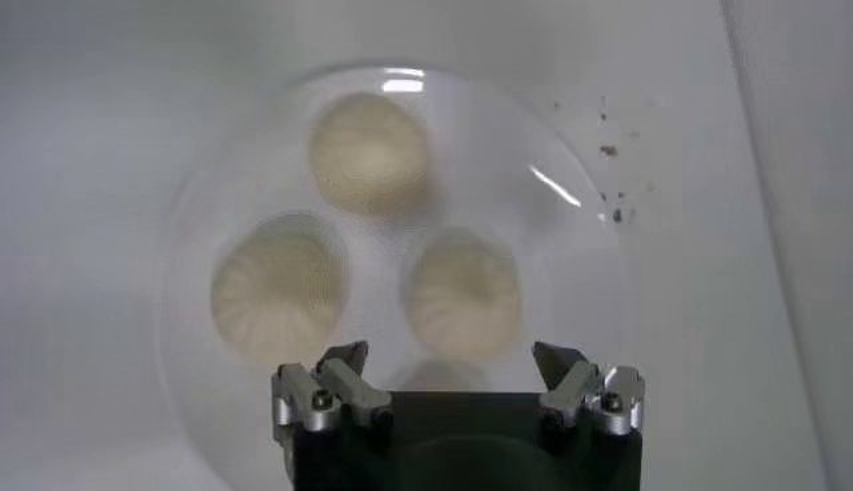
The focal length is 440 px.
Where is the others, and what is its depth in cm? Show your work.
Pixel: (276, 287)
Edges: (211, 289), (344, 289)
Apparent size = 344 - 211 = 133 px
Actual size ≈ 8.5 cm
Distance = focal length × actual size / apparent size = 440 × 8.5 / 133 = 28.1 cm
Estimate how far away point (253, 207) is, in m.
0.289
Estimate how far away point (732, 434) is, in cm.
33.7
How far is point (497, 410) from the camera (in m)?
0.154
